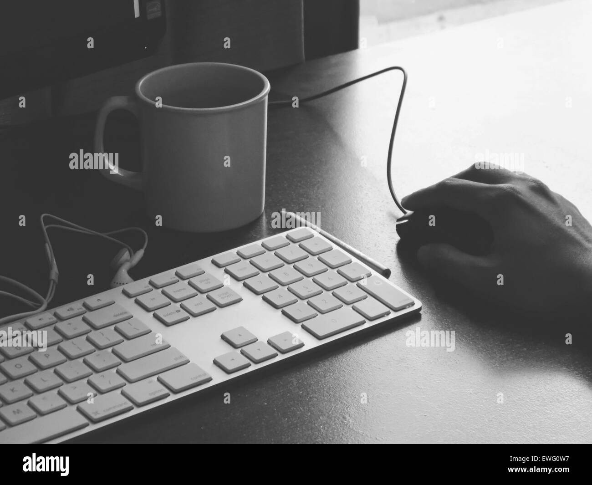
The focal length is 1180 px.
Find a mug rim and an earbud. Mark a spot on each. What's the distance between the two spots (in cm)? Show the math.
Mug rim: pixel (205, 109), depth ≈ 71.0 cm
Earbud: pixel (125, 267), depth ≈ 70.7 cm
Gap across the image ≈ 10.6 cm
Depth gap = 71.0 − 70.7 = 0.3 cm
Distance = √(gap across the image² + depth gap²) = √(10.6² + 0.3²) = 10.6 cm
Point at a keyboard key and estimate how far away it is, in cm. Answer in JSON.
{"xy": [152, 365], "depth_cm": 62.3}
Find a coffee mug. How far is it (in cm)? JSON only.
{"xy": [197, 145], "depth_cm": 72.0}
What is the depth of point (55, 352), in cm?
62.8
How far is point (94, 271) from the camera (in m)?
0.72
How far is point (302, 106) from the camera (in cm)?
95.2
